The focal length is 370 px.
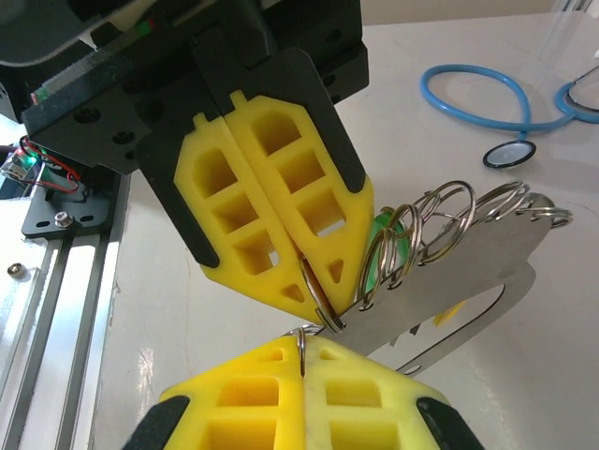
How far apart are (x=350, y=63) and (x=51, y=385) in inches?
10.07

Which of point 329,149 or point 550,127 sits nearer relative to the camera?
point 329,149

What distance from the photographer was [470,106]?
16.84 inches

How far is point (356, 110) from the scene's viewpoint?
1.385ft

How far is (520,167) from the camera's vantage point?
1.185ft

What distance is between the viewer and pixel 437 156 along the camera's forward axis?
371mm

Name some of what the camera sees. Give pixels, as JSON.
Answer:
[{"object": "keyring", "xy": [477, 272]}]

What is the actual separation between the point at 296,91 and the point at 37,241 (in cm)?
30.0

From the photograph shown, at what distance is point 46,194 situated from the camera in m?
0.323

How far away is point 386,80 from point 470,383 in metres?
0.368

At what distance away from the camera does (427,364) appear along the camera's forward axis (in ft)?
0.755

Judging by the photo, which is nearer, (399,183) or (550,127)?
(399,183)

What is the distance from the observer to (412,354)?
0.795 ft

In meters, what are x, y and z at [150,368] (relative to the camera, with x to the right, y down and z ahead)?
(-0.095, 0.093, 0.236)

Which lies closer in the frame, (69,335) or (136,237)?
(69,335)

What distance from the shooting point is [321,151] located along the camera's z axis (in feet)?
0.306

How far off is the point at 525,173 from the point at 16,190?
1.589 ft

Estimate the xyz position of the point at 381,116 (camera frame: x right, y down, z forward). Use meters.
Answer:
(0.094, -0.122, 0.414)
